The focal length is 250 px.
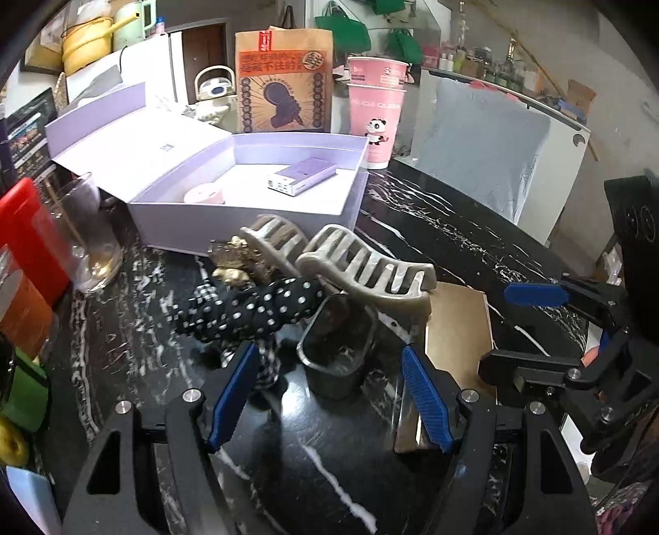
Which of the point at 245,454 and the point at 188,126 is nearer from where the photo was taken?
the point at 245,454

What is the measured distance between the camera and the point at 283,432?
122mm

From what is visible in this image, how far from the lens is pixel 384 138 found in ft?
1.07

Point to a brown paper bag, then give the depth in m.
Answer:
(284,78), 0.299 m

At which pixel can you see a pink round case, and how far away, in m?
(204, 194), 0.259 m

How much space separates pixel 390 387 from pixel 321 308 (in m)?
0.07

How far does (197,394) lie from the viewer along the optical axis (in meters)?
0.07

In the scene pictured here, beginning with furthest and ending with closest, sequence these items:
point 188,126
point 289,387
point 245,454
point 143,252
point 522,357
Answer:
point 188,126
point 143,252
point 289,387
point 245,454
point 522,357

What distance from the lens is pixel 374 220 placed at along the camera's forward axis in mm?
264

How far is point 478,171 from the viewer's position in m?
0.68

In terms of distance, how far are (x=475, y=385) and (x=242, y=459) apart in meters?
0.13

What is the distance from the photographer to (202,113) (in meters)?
0.42

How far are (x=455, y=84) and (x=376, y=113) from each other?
69.1 cm

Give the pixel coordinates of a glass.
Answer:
(88,235)

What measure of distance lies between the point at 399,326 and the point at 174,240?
221 mm

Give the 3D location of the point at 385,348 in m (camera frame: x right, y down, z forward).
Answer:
(0.038, 0.046, 0.161)

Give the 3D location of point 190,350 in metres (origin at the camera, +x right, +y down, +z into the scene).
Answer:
(-0.098, 0.051, 0.155)

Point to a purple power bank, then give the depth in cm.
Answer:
(302, 175), 29.9 cm

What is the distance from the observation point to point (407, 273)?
13.8 centimetres

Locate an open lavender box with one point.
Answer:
[247, 218]

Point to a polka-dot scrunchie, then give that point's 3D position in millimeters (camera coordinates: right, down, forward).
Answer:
[263, 309], at (-34, 16, 129)

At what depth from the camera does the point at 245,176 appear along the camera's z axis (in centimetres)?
33.9

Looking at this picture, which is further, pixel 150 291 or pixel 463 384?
pixel 150 291
